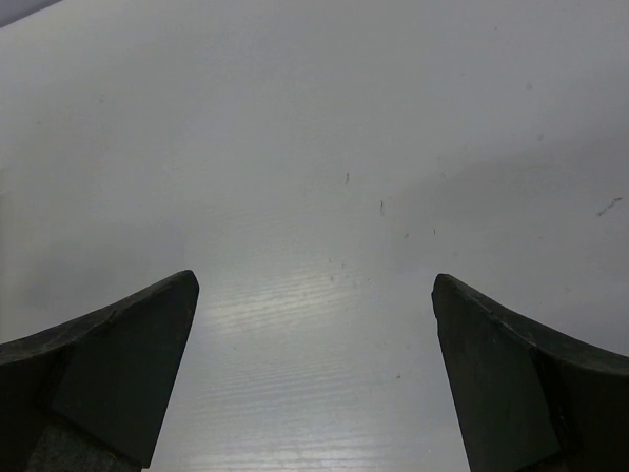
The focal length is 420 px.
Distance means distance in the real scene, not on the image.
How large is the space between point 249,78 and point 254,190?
105mm

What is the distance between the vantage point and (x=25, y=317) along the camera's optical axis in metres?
0.40

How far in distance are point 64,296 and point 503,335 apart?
1.347 feet

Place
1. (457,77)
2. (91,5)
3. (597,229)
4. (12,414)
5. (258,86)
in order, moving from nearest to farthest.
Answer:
1. (12,414)
2. (597,229)
3. (457,77)
4. (258,86)
5. (91,5)

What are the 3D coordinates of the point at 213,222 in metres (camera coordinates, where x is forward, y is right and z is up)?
(0.355, -0.086, 0.011)

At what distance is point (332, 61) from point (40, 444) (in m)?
0.34

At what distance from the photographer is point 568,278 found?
26.3cm

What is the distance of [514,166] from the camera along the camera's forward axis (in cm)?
28.6

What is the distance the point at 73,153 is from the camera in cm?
42.1

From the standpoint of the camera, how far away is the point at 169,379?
0.420 ft

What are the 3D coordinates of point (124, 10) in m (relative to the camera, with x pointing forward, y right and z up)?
(0.435, -0.199, 0.238)

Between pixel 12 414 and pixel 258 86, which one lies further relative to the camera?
pixel 258 86

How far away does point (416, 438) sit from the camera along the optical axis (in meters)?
0.28

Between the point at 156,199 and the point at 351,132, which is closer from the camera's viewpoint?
the point at 351,132

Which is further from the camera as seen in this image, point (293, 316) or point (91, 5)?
point (91, 5)

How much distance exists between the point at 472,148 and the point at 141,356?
0.869 feet

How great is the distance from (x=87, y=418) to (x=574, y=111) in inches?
12.74

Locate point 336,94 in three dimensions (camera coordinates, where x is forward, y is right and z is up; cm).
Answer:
(34.0, 1.8, 11.7)

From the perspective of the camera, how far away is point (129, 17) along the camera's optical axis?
0.43 m

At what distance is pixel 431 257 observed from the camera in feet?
0.96

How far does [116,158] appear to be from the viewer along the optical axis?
0.40 meters

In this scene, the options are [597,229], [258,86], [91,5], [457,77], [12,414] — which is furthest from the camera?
[91,5]

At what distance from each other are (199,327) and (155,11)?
0.32 meters
